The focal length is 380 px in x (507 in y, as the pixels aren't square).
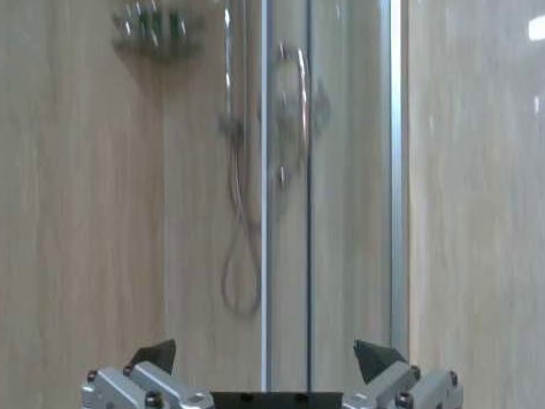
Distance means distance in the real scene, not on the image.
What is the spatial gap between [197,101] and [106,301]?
1.947ft

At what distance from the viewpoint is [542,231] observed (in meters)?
0.721

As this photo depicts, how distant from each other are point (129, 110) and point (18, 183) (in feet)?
1.326

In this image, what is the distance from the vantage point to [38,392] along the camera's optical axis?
1.017 m

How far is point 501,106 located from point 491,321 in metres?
0.318

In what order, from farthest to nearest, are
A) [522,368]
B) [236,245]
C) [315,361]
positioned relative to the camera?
[236,245] → [315,361] → [522,368]

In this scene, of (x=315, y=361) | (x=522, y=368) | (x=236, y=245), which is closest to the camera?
(x=522, y=368)

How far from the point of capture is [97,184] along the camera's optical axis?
3.878 feet

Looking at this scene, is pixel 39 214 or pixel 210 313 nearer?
pixel 39 214

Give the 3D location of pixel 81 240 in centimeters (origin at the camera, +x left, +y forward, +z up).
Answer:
(60.3, 113.4, -8.4)

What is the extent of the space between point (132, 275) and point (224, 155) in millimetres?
458

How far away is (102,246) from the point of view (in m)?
1.191

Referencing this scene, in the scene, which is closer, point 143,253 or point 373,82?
point 373,82

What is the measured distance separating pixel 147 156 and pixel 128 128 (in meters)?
0.103

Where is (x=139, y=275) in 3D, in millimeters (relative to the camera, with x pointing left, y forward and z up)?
(473, 1296, -188)

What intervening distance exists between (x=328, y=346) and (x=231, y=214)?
0.431 metres

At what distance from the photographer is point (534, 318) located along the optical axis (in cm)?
72.3

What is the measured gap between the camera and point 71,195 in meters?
1.114

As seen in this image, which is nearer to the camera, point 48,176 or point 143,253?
point 48,176

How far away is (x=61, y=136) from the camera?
3.586 ft

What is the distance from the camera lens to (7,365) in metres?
0.958

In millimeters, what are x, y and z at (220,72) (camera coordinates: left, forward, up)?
(172, 1229, 323)

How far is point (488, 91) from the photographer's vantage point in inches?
30.55
